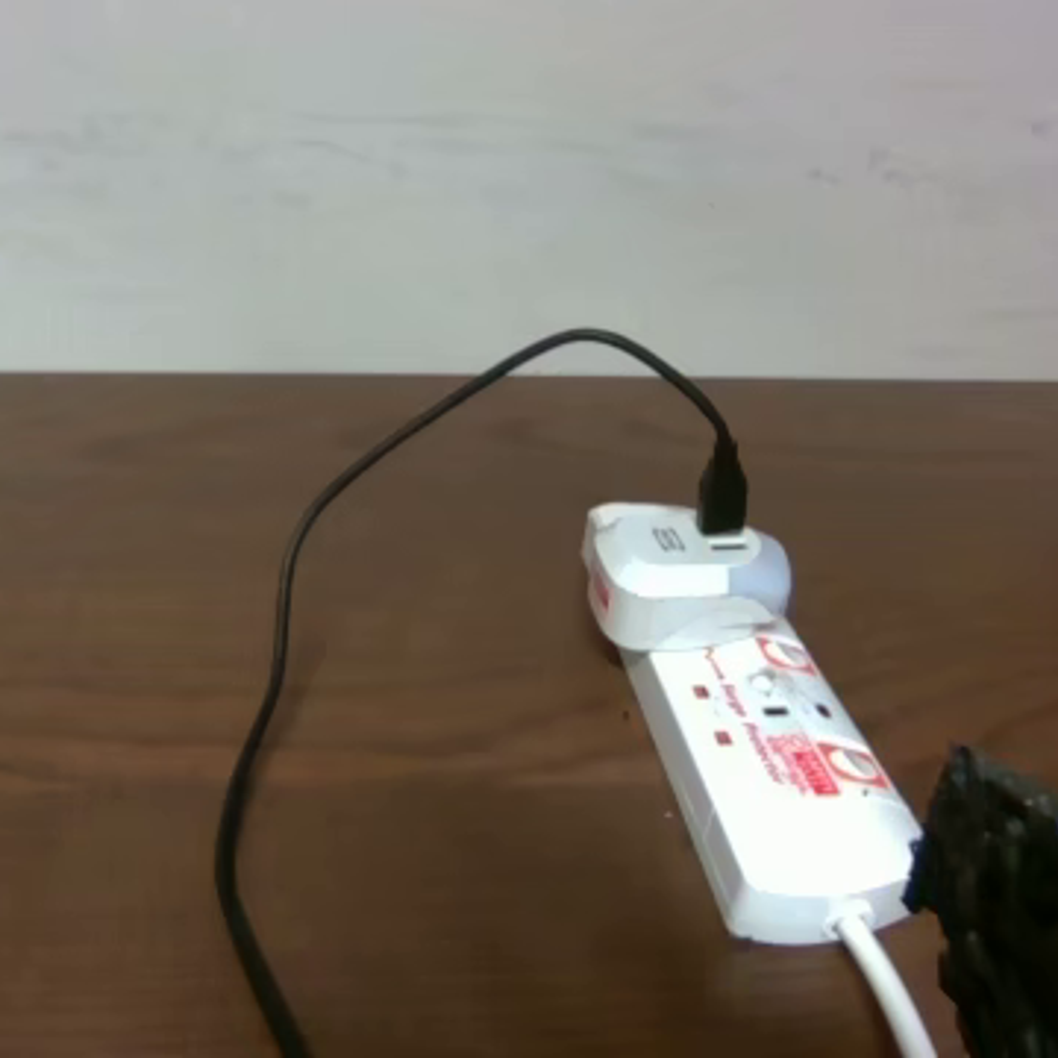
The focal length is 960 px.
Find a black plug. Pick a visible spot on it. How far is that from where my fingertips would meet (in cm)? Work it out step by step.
Where the fingertips would meet: pixel (409, 874), depth ≈ 9.5 cm
Black plug: pixel (724, 480), depth ≈ 33.8 cm
Forward = object depth - fingertip depth = 33.8 - 9.5 = 24.3 cm
Right of the fingertips ≈ 11.1 cm
Down from the fingertips ≈ -5.0 cm
Distance = sqrt(forward^2 + right^2 + down^2) = sqrt(24.3^2 + 11.1^2 + (-5.0)^2) = 27.2 cm
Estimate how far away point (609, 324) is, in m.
0.61
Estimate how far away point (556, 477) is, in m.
0.51
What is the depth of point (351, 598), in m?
0.41
